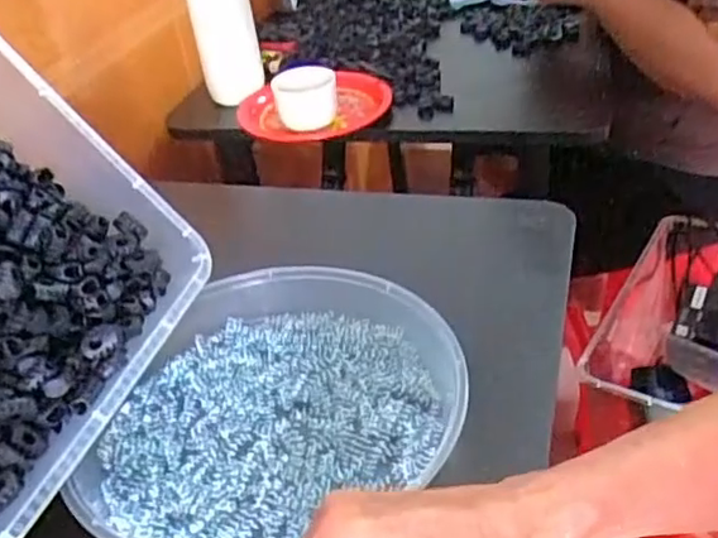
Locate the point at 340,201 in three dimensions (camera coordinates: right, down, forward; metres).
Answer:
(-0.017, -0.064, 0.702)

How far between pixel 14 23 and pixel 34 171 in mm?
348

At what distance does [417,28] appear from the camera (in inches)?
38.87

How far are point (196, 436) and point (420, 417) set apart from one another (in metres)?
0.137

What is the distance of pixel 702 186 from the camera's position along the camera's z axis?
0.988 meters

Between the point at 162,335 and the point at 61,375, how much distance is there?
65mm

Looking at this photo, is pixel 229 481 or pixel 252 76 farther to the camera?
pixel 252 76

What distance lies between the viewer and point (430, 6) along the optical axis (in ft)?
3.440

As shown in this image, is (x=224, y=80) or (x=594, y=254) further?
(x=594, y=254)

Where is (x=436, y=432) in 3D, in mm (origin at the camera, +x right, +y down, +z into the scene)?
(46, 96, 428)

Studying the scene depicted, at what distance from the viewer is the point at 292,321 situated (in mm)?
526

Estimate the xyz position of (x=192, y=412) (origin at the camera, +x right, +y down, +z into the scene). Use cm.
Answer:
(-10.5, 9.1, 46.7)

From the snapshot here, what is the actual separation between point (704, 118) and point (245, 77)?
0.577 m

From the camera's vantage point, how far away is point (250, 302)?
532 millimetres

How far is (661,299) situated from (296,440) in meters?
0.561

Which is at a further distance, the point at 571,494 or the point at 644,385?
the point at 644,385

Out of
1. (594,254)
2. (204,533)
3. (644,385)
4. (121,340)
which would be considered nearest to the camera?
(204,533)

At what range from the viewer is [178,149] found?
0.883 m

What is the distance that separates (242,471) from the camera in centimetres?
42.0

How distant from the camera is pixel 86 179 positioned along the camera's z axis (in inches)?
19.14

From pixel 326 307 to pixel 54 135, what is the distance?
209 mm

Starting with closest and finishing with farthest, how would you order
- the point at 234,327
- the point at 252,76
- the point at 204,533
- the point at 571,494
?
the point at 571,494 < the point at 204,533 < the point at 234,327 < the point at 252,76

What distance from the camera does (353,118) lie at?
0.814m
